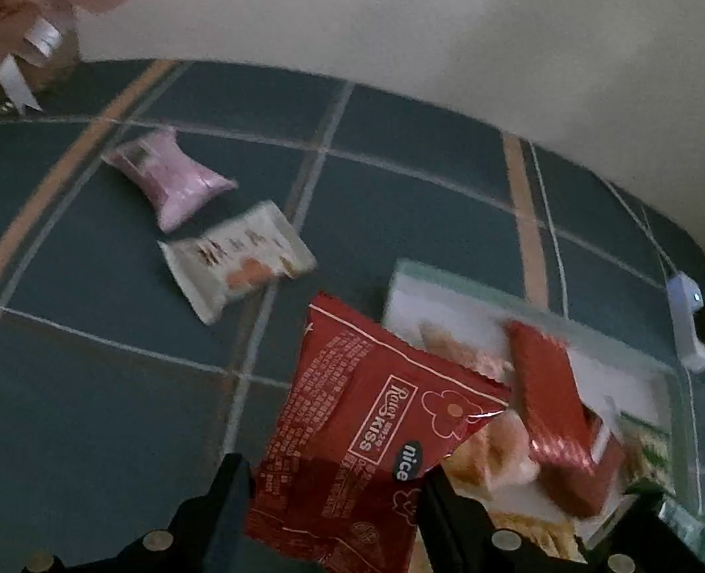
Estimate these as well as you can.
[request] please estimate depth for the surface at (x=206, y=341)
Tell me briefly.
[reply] Roughly 23.7 centimetres from the viewpoint.
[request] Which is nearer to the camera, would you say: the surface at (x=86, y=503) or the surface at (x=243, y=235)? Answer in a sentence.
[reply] It looks like the surface at (x=86, y=503) is nearer.
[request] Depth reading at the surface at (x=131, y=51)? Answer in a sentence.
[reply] It's 41.1 centimetres away.
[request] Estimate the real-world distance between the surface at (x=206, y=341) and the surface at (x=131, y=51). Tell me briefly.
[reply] Best guess: 43.8 centimetres.
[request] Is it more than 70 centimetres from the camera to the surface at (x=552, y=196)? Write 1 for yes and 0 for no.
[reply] 0
